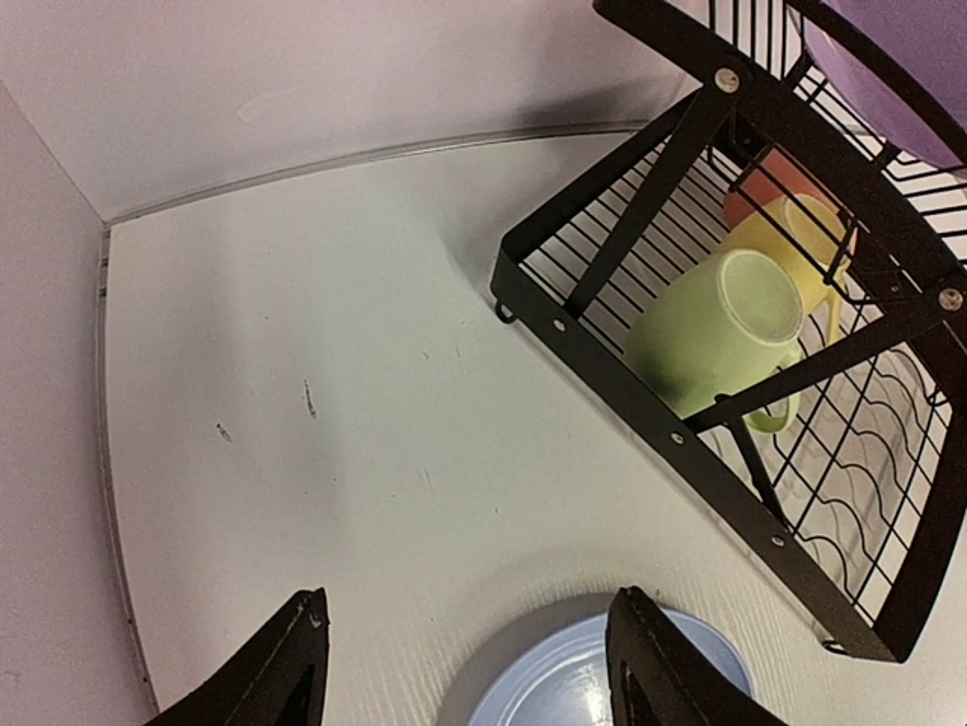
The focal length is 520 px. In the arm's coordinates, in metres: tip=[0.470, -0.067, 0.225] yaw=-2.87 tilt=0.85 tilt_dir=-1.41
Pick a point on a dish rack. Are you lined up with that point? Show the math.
Dish rack: pixel (848, 499)
Spot straight below the gripper: (424, 581)
Error right in the picture ≈ 0.333 m
Error up in the picture ≈ 0.032 m
Picture right, in the arm's axes = (cos(yaw), sin(yaw)) = (cos(-2.87), sin(-2.87)) = (-0.963, -0.268)
Picture up, in the arm's axes = (-sin(yaw), cos(yaw)) = (0.268, -0.963)
Move = error right × picture right + error up × picture up = 0.333 × (-0.963, -0.268) + 0.032 × (0.268, -0.963) = (-0.312, -0.120) m
New position = tip + move = (0.470, -0.067) + (-0.312, -0.120) = (0.158, -0.187) m
Length of the move = √((-0.312)² + (-0.120)²) = 0.334 m
Lined up (within 0.02 m)? 0.334 ≥ 0.02, so no
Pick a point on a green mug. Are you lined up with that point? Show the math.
Green mug: pixel (719, 331)
Spot straight below the gripper: (424, 581)
Error right in the picture ≈ 0.140 m
Error up in the picture ≈ 0.117 m
Picture right, in the arm's axes = (cos(yaw), sin(yaw)) = (cos(-2.87), sin(-2.87)) = (-0.963, -0.268)
Picture up, in the arm's axes = (-sin(yaw), cos(yaw)) = (0.268, -0.963)
Move = error right × picture right + error up × picture up = 0.140 × (-0.963, -0.268) + 0.117 × (0.268, -0.963) = (-0.103, -0.150) m
New position = tip + move = (0.470, -0.067) + (-0.103, -0.150) = (0.367, -0.217) m
Length of the move = √((-0.103)² + (-0.150)²) = 0.182 m
Lined up (within 0.02 m)? 0.182 ≥ 0.02, so no
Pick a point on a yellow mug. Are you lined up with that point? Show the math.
Yellow mug: pixel (757, 235)
Spot straight below the gripper: (424, 581)
Error right in the picture ≈ 0.194 m
Error up in the picture ≈ 0.191 m
Picture right, in the arm's axes = (cos(yaw), sin(yaw)) = (cos(-2.87), sin(-2.87)) = (-0.963, -0.268)
Picture up, in the arm's axes = (-sin(yaw), cos(yaw)) = (0.268, -0.963)
Move = error right × picture right + error up × picture up = 0.194 × (-0.963, -0.268) + 0.191 × (0.268, -0.963) = (-0.136, -0.236) m
New position = tip + move = (0.470, -0.067) + (-0.136, -0.236) = (0.334, -0.303) m
Length of the move = √((-0.136)² + (-0.236)²) = 0.272 m
Lined up (within 0.02 m)? 0.272 ≥ 0.02, so no
